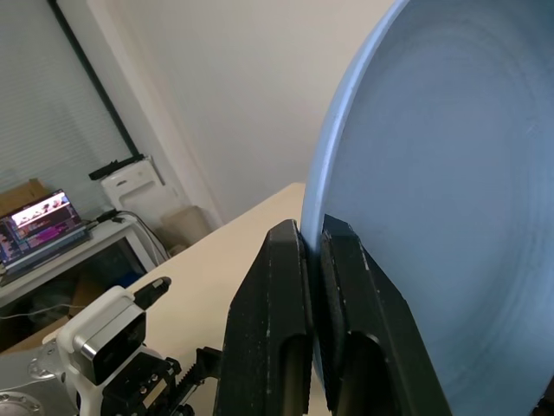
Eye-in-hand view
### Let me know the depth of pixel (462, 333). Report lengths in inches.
6.3 in

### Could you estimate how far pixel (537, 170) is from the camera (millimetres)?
171 mm

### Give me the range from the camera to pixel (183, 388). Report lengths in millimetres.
262 mm

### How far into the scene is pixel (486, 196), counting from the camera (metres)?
0.159 m

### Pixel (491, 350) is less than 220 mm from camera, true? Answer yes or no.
yes

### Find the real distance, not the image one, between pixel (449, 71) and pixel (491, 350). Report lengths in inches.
5.2 in

